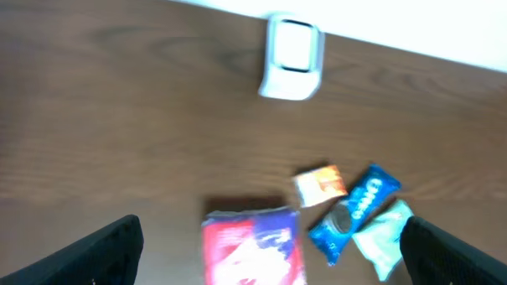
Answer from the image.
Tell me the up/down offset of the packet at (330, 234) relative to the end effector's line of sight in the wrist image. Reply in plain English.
Jog 0.259 m down.
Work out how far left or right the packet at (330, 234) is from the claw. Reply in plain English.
0.096 m right to line up with the packet at (330, 234).
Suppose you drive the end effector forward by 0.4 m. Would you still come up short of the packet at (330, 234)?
no
